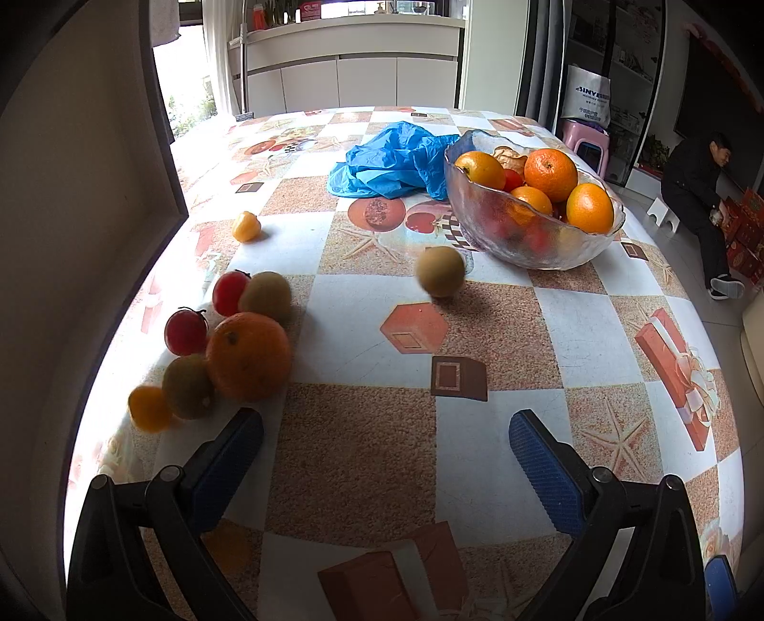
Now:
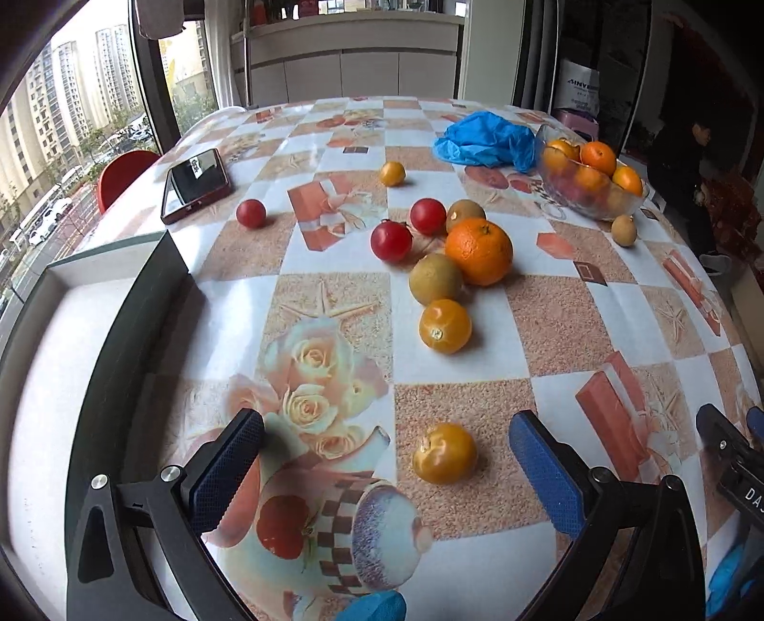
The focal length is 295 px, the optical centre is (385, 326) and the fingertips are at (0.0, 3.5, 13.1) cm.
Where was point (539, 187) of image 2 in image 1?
[452, 220]
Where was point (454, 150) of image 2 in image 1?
[345, 179]
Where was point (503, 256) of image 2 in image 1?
[249, 374]
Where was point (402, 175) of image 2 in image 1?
[255, 227]
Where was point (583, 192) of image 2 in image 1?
[502, 230]
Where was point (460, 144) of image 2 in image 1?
[355, 170]
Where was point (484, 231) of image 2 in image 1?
[227, 341]
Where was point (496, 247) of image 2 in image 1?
[241, 363]
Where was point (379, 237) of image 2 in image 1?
[166, 329]
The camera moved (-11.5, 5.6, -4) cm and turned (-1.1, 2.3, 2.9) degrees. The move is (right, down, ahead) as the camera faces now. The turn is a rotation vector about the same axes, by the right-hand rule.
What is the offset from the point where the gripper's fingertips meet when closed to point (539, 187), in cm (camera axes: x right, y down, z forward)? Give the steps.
In image 1: (452, 220)
Lens distortion: too large to triangulate
Depth ~ 23.8 cm
Right of the camera ~ 15.2 cm
Down from the camera ~ -13.8 cm
From the fingertips = (right, down, depth) - fingertips = (15.2, -13.8, 23.8) - (0.0, 3.5, 13.1) = (15.2, -17.3, 10.7) cm
Between the fingers? no
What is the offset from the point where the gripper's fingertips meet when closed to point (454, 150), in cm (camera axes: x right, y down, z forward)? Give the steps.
In image 1: (345, 179)
Lens distortion: too large to triangulate
Depth ~ 24.9 cm
Right of the camera ~ 6.8 cm
Down from the camera ~ -17.4 cm
From the fingertips = (right, down, depth) - fingertips = (6.8, -17.4, 24.9) - (0.0, 3.5, 13.1) = (6.8, -20.9, 11.8) cm
Between the fingers? no
